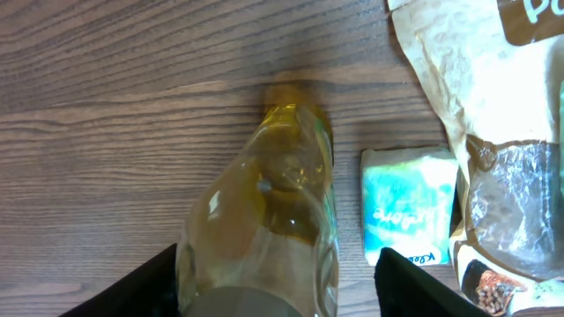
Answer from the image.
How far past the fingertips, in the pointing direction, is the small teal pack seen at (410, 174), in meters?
Looks like 0.07m.
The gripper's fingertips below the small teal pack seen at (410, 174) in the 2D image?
Yes.
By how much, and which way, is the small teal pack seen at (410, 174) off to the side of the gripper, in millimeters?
71mm right, roughly.
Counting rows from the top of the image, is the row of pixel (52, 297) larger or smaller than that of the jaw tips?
The row number is larger for pixel (52, 297).
